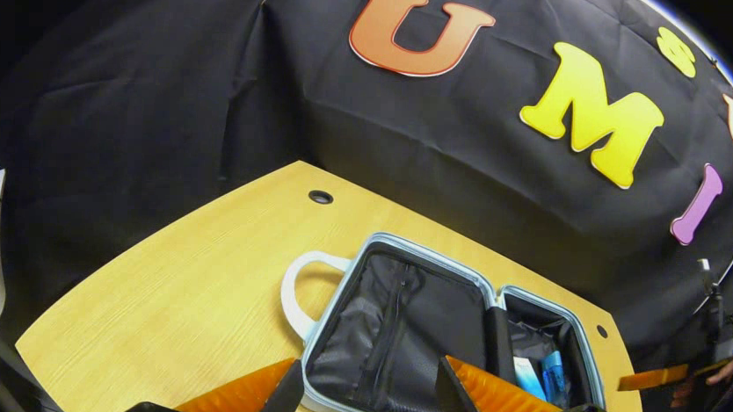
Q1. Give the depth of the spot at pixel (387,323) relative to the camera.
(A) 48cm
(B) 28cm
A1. B

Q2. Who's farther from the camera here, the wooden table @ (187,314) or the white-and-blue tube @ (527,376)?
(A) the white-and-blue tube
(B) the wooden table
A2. A

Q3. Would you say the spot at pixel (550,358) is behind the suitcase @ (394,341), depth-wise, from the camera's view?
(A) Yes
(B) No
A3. A

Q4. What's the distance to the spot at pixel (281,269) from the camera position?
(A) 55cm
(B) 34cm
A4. B

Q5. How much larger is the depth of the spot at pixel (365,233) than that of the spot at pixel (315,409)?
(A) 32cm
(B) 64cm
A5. A

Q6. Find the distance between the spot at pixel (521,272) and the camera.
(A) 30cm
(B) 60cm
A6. B

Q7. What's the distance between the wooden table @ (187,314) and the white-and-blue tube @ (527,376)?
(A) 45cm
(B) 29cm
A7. A

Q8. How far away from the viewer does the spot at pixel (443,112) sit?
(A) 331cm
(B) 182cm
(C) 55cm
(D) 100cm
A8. C

